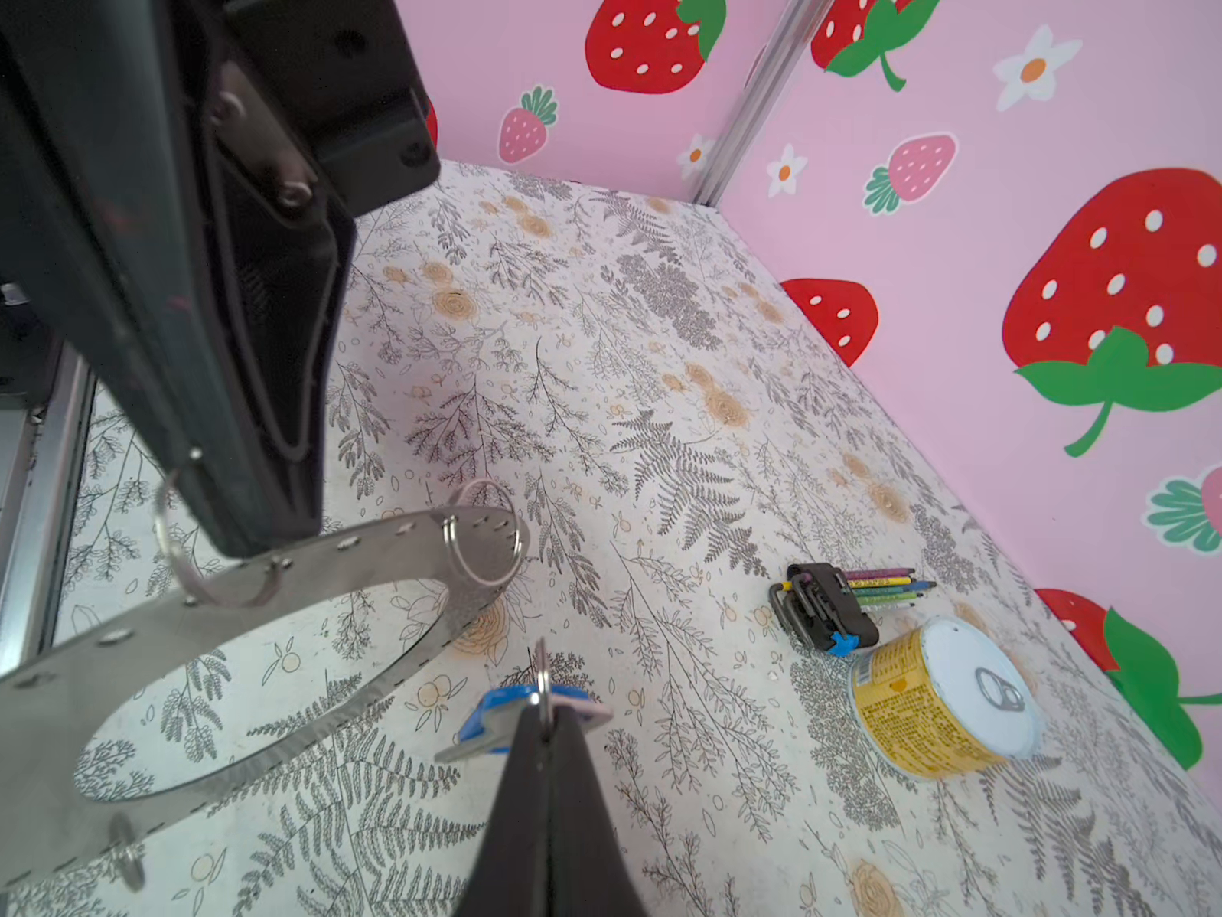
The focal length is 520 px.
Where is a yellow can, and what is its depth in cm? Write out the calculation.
Position in the image: (948, 711)
Opposite edges: (873, 742), (1016, 670)
Size in the image = √((1016 − 873)² + (742 − 670)²) = 160 px
Physical size ≈ 9.5 cm
Depth = focal length × physical size / size in the image = 520 × 9.5 / 160 = 30.9 cm
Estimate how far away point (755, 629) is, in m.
0.344
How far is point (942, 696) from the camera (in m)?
0.285
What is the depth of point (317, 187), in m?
0.112
